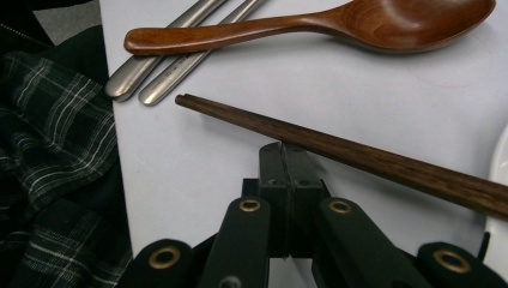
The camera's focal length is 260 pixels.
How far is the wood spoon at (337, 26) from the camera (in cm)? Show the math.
Physical span: about 16.7 cm
Edges: (138, 28), (476, 25)
Apparent span = sqrt((476 - 138)^2 + (28 - 25)^2) = 338 px
Depth = focal length * physical span / apparent span = 260 * 16.7 / 338 = 12.8 cm
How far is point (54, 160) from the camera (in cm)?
21.4
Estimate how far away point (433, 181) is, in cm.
8.1
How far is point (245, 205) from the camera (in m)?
0.07
